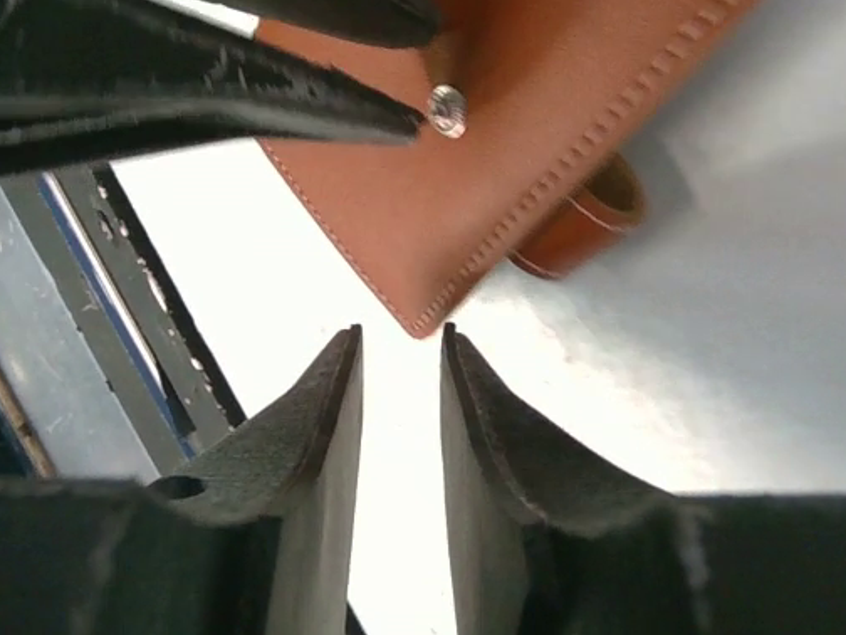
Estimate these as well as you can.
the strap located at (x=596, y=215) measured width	1 centimetre
